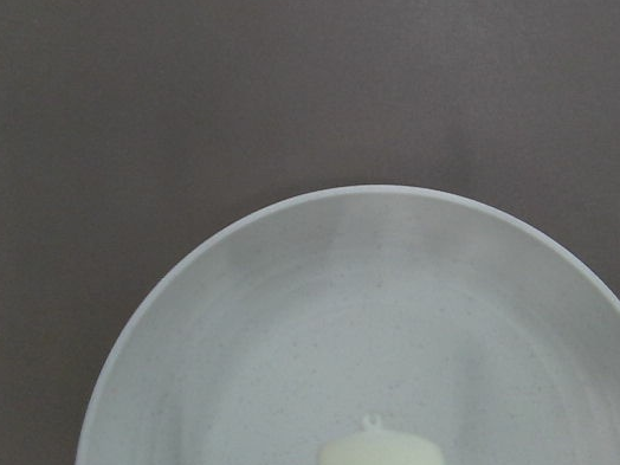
relative depth the spot at (26, 460) wrt the spot at (98, 454)	3 centimeters
relative depth the spot at (352, 2) wrt the spot at (555, 431)	4 centimeters
direct distance the spot at (344, 188)–the spot at (26, 460)	16 centimeters
the spot at (344, 188) depth estimate	19 centimeters
distance between the spot at (98, 454) and the spot at (555, 431)	16 centimeters
